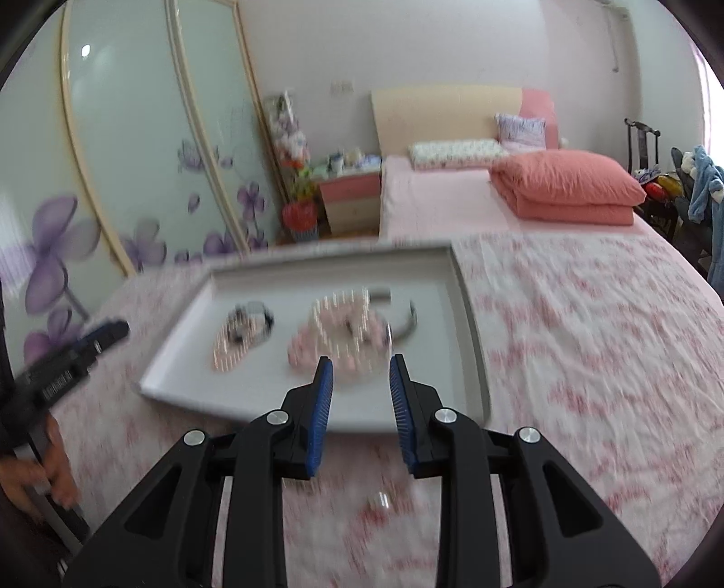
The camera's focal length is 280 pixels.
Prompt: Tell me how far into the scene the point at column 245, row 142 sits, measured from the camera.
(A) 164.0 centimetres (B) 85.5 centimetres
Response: (A) 164.0 centimetres

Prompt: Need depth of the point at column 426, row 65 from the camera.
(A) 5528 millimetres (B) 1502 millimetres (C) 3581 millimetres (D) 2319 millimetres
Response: (B) 1502 millimetres

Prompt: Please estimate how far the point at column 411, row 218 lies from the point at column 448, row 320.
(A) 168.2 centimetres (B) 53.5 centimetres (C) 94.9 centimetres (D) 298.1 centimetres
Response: (C) 94.9 centimetres

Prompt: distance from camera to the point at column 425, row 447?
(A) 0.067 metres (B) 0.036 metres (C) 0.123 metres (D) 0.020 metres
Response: (A) 0.067 metres

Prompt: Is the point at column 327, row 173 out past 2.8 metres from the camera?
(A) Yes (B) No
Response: (B) No

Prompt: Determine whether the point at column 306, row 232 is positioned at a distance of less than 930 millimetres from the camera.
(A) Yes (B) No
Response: (B) No

